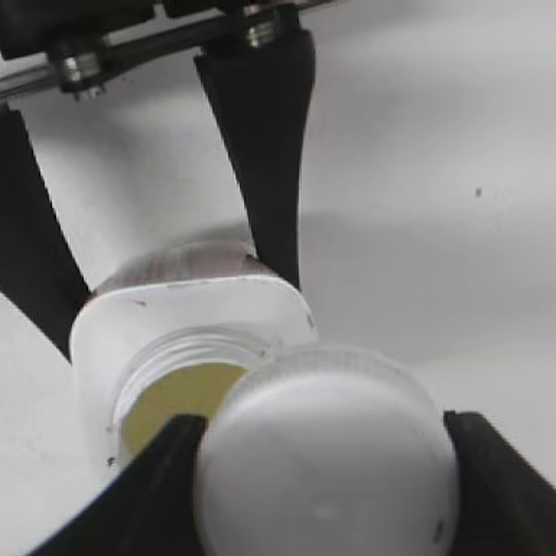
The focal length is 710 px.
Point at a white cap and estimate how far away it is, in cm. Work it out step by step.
Position in the image: (328, 484)
Edges: (197, 485), (457, 485)
Size in the image = 457 - 197 = 260 px
Physical size ~ 3.9 cm
Depth = focal length * physical size / size in the image = 710 * 3.9 / 260 = 10.7 cm
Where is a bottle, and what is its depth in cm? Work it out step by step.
Position in the image: (191, 316)
Edges: (78, 393), (277, 276)
Size in the image = sqrt((277 - 78)**2 + (393 - 276)**2) = 231 px
Physical size ~ 5.2 cm
Depth = focal length * physical size / size in the image = 710 * 5.2 / 231 = 16.0 cm
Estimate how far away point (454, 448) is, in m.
0.11
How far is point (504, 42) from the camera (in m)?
0.26
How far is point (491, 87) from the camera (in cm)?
26.5
